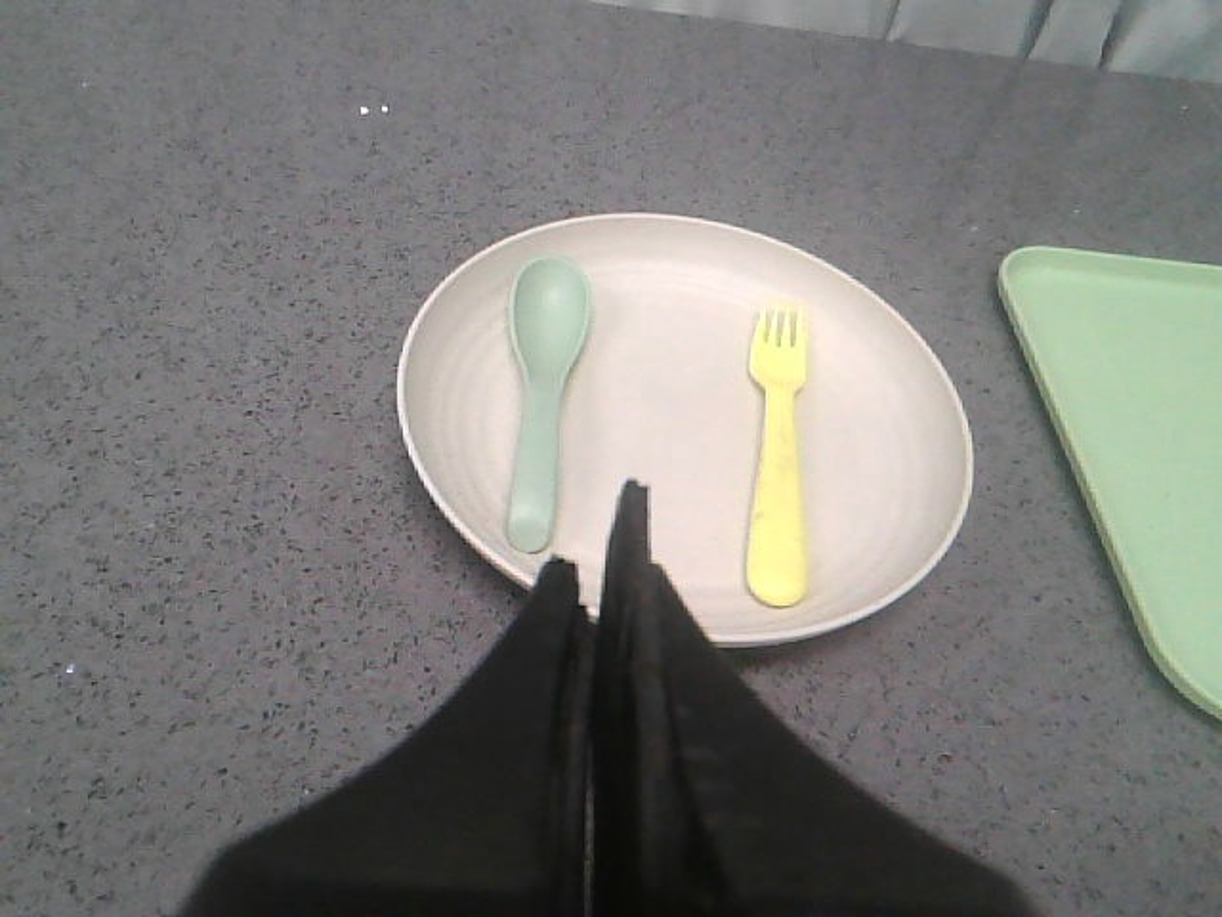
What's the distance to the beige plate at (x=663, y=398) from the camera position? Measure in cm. ~40.6 cm.
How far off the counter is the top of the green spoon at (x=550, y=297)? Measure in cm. ~2.3 cm.
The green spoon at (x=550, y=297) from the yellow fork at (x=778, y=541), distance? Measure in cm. ~14.8 cm.
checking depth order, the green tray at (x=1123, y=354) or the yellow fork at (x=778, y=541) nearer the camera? The yellow fork.
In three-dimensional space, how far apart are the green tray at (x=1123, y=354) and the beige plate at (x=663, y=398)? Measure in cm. ~23.4 cm.
